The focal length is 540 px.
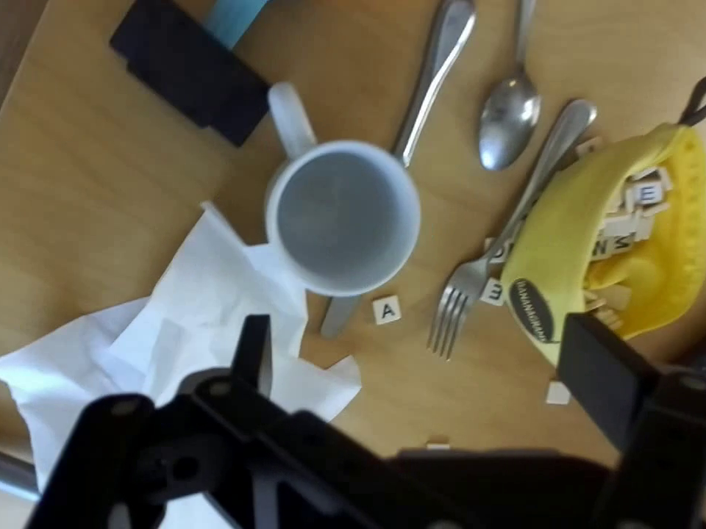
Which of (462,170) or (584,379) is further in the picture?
(462,170)

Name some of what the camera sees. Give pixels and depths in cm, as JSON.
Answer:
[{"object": "yellow pouch", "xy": [557, 242], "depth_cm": 38.2}, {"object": "white mug", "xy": [344, 217], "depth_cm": 33.5}, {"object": "fork", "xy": [465, 286], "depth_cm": 41.0}, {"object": "paper towel", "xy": [190, 330], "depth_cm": 36.9}]

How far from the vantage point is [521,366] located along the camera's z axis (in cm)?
43.9

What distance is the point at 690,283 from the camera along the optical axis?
0.402 m

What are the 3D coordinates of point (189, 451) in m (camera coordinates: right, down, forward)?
(-0.034, 0.039, 0.110)

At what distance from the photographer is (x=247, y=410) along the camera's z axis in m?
0.107

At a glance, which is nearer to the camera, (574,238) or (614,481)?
(614,481)

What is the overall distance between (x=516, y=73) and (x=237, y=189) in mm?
211

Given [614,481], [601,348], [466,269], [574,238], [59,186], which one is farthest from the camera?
[466,269]

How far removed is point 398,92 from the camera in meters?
0.375

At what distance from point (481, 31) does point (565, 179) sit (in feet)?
0.390

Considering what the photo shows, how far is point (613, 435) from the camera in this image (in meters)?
0.139

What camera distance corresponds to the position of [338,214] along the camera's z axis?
0.338 metres

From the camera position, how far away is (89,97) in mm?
334

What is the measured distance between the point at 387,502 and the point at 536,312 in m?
0.346

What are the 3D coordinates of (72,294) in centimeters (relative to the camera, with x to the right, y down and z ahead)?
(-19.2, 2.1, 35.8)

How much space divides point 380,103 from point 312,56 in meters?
0.055

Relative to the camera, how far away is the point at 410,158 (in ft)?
1.269
